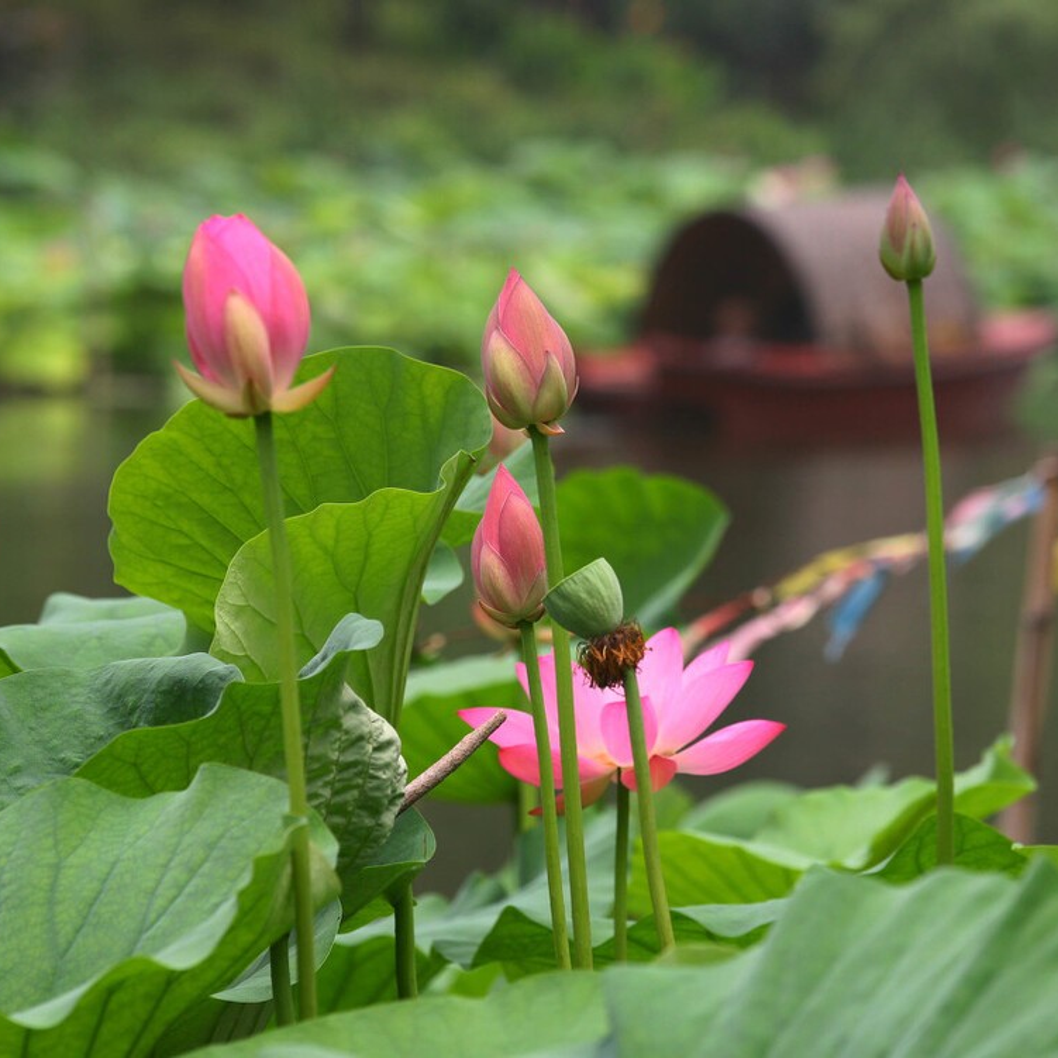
Taking depth into account, what's the distance between the green flower stem at (289, 716) and the open pink lotus flower at (664, 720)? No need to be exact. Answer: Around 0.3 m
Measure longest side of the open pink lotus flower at (664, 720). No need to be exact. Answer: Around 0.2 m
Depth comparison between the open pink lotus flower at (664, 720) and the green flower stem at (289, 716): which is farther? Answer: The open pink lotus flower
